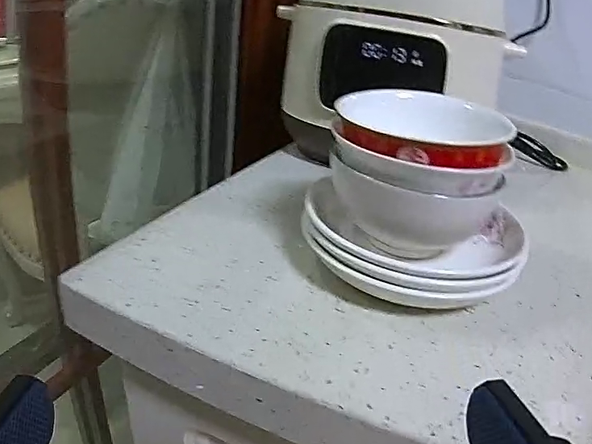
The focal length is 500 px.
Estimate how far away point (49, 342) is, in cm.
41.6
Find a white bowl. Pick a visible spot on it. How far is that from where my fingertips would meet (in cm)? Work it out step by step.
Where the fingertips would meet: at (262, 362), depth: about 13.1 cm
White bowl: at (417, 225), depth: about 22.6 cm
Ahead = object depth - fingertip depth = 22.6 - 13.1 = 9.5 cm
Right of the fingertips: about 7.3 cm
Down from the fingertips: about -3.8 cm
Distance = sqrt(ahead^2 + right^2 + down^2) = sqrt(9.5^2 + 7.3^2 + (-3.8)^2) = 12.6 cm
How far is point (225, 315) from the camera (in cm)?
23.1
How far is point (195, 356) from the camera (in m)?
0.21
